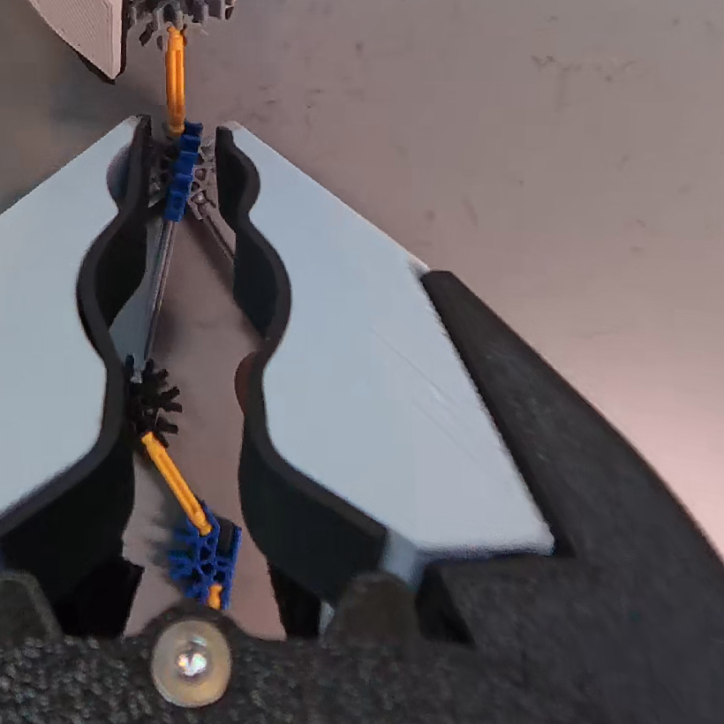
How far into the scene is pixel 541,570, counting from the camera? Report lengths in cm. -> 7.3
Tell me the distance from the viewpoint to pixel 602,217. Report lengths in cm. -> 19.6
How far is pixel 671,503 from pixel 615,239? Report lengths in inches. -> 5.1
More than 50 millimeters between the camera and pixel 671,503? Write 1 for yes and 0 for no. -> 1
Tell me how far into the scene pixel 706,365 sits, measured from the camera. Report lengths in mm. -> 213
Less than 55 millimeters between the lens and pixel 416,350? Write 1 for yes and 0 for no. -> 0
